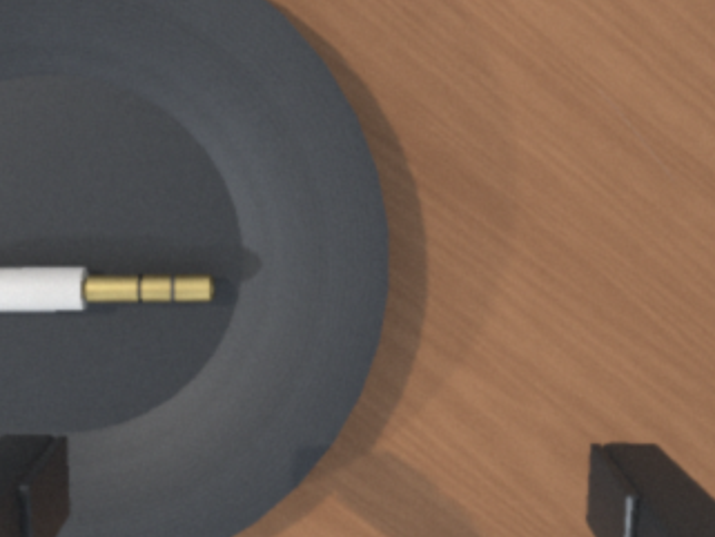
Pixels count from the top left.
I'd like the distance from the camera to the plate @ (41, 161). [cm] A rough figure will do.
19 centimeters
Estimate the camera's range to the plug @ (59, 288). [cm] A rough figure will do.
19 centimeters
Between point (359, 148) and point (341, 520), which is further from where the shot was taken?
point (341, 520)
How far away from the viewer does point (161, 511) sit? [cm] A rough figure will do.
21 centimeters
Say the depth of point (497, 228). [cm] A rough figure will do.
22 centimeters
